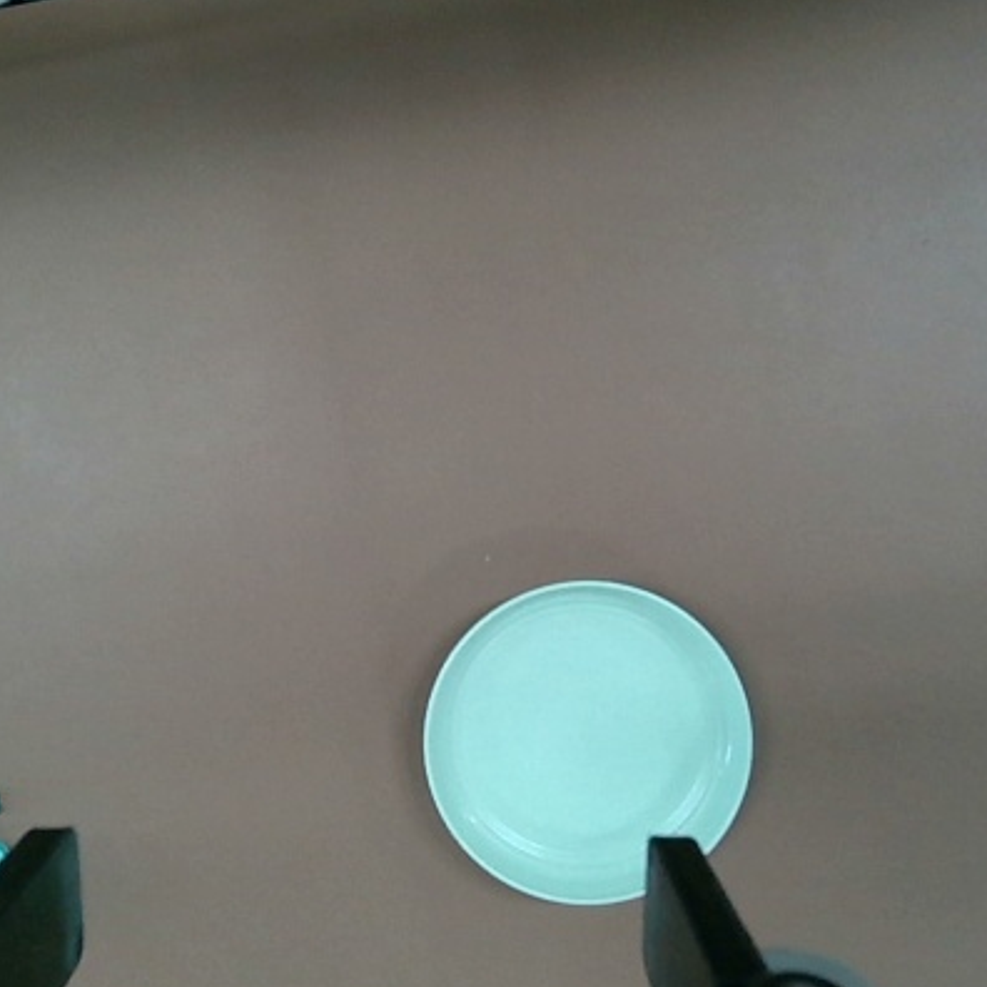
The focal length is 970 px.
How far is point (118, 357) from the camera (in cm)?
60.4
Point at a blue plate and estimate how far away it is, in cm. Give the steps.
Pixel: (586, 726)
Edge pixels: (449, 829), (722, 650)
Size in pixels = sqrt((722 - 449)**2 + (829 - 650)**2) = 326 px
True size ~ 19.9 cm
Depth = focal length * true size / size in pixels = 970 * 19.9 / 326 = 59.2 cm
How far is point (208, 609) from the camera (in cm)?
60.8
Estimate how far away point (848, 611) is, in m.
0.596
